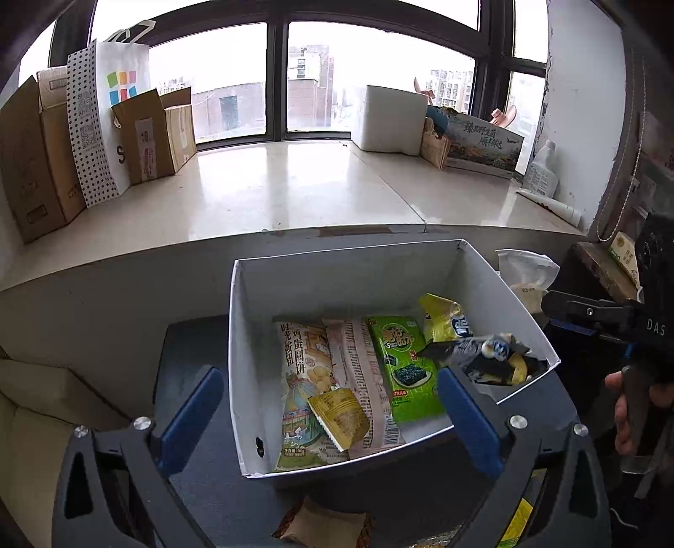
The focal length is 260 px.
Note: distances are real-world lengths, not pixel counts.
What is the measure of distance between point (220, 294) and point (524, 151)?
92.7 cm

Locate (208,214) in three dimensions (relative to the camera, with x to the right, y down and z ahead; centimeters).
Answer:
(-16.8, -10.6, 31.3)

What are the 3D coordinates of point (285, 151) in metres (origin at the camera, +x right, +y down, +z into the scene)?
(-0.115, -0.346, 0.562)

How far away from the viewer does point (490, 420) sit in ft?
0.214

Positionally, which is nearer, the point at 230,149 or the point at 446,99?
the point at 230,149

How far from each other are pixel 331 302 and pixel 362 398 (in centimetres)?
12.7

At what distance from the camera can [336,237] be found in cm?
30.2

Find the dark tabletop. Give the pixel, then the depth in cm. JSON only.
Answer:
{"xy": [198, 350], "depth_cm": 30.8}

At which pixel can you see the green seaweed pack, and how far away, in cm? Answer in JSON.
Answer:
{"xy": [406, 367], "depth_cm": 27.7}

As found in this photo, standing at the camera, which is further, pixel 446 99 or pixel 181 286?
pixel 446 99

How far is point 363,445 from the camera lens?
0.211 m

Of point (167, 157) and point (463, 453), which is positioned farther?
point (167, 157)

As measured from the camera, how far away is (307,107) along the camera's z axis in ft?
2.110

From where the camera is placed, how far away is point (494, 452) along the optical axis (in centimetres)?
5.5

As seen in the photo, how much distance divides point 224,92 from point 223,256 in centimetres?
63.5

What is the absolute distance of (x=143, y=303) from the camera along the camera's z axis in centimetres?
30.0

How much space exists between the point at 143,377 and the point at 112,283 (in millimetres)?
262

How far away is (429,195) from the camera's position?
0.398 m

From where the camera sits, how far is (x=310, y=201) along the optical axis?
343 mm
